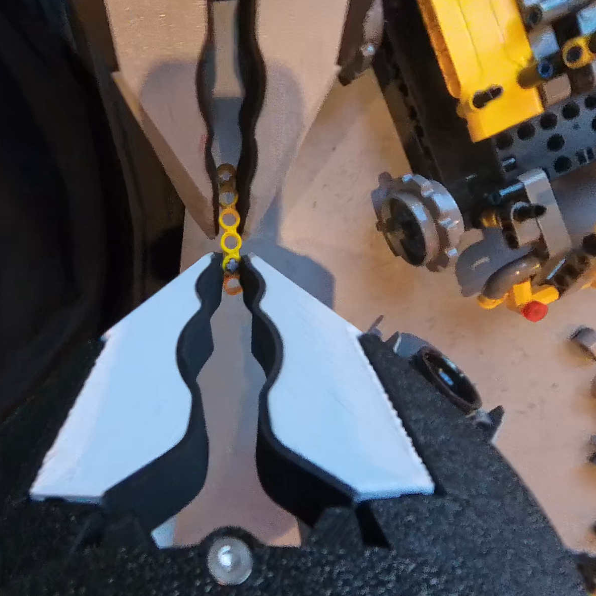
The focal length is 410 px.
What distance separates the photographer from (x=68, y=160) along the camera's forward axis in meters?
0.181

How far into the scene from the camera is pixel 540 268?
0.163 m

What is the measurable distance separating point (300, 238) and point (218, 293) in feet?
0.225

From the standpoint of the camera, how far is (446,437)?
7.8 centimetres

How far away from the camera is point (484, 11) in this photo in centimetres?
14.3

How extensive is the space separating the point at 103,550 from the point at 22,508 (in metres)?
0.017

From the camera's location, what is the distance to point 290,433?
0.241ft

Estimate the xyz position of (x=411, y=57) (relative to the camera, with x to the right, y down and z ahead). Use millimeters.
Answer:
(39, -87, 157)

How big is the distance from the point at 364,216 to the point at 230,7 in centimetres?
10.3

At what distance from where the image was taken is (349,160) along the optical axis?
0.182 m

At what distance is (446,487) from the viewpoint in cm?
6.9

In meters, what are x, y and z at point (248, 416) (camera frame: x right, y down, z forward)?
(-0.025, 0.056, 0.189)

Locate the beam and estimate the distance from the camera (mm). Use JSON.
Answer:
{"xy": [229, 233], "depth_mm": 142}

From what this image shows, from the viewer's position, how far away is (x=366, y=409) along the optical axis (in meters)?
0.081
